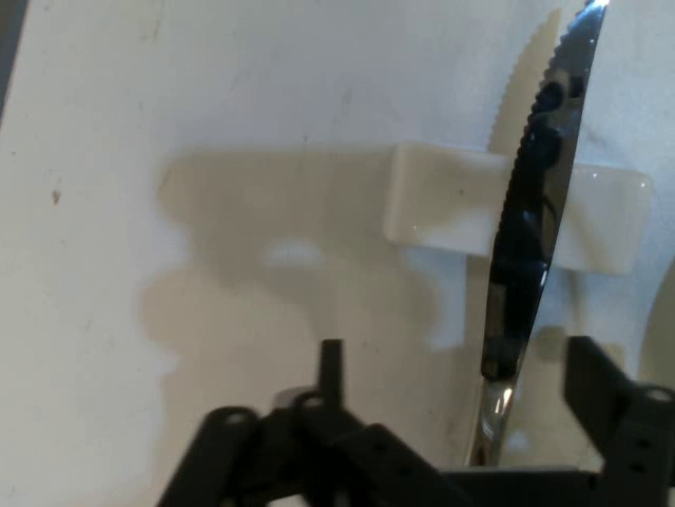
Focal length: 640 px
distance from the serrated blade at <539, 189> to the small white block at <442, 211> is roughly 0.029 meters
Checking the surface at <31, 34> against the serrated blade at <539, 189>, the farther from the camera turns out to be the surface at <31, 34>.
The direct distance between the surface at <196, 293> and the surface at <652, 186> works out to 0.148 meters.
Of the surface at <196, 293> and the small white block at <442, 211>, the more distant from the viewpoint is the surface at <196, 293>.
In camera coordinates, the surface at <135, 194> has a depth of 0.222 meters.
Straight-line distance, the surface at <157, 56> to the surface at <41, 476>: 0.160 meters.
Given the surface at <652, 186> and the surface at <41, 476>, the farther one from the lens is the surface at <41, 476>.
